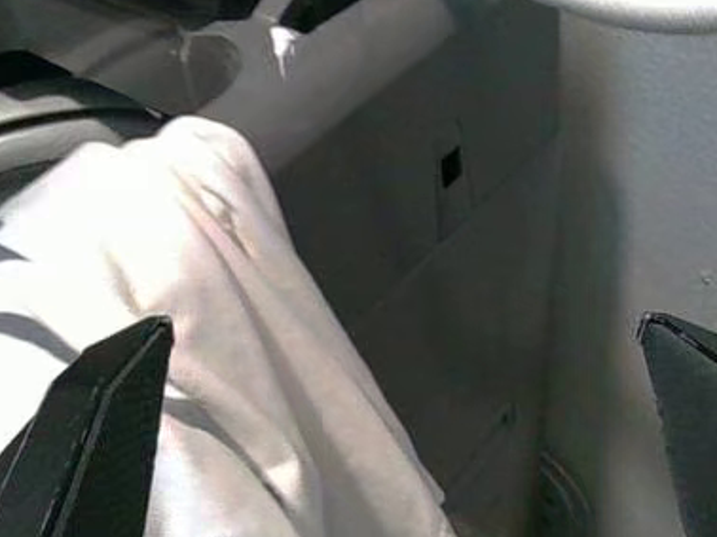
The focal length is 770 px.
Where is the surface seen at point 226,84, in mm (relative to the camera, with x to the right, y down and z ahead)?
(-50, -70, 289)

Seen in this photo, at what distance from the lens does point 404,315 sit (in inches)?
13.13

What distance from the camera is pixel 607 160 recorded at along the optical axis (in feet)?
1.456

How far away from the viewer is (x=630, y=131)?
422 millimetres

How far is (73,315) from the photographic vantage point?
0.193 meters

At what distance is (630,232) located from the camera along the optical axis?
0.464 metres

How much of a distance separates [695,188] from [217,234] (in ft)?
0.977

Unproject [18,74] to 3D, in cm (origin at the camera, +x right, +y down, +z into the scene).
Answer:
(-24.2, -13.8, 53.1)

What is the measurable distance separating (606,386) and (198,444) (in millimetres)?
442

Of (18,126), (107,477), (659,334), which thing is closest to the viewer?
(107,477)

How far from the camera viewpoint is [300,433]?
225 mm

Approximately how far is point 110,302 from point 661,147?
32.3cm

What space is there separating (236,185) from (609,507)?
55.0cm

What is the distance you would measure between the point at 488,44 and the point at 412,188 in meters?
0.065

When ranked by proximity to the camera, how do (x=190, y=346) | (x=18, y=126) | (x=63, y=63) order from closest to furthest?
1. (x=190, y=346)
2. (x=63, y=63)
3. (x=18, y=126)

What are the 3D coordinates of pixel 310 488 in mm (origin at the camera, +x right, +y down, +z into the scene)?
(-13, 58, 205)

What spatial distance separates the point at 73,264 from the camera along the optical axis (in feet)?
0.655

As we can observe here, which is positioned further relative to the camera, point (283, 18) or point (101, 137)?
point (101, 137)

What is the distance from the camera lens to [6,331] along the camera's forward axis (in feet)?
0.621

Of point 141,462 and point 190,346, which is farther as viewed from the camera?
point 190,346

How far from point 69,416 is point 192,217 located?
0.137 metres

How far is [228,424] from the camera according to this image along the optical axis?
0.644ft
